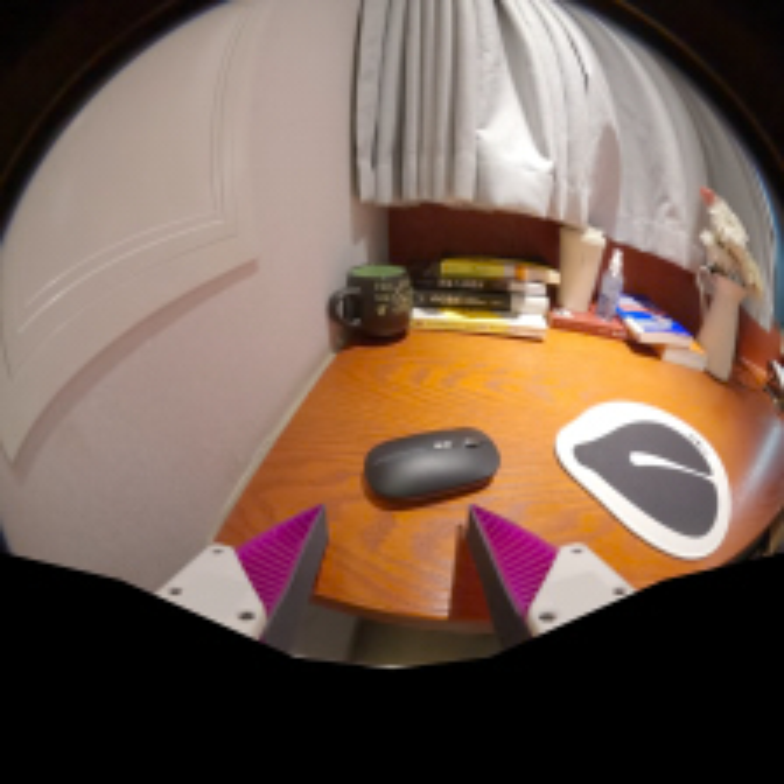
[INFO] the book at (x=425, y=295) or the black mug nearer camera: The black mug
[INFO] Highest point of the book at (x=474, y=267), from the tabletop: 10 cm
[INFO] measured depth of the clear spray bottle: 42 cm
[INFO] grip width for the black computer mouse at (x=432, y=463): 5 cm
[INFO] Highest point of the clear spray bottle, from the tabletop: 15 cm
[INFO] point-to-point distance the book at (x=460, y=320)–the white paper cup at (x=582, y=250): 26 cm
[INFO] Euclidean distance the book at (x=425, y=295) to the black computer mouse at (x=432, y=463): 33 cm
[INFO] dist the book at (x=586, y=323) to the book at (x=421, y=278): 30 cm
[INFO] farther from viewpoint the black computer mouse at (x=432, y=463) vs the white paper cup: The white paper cup
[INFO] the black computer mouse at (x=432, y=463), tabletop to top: 3 cm
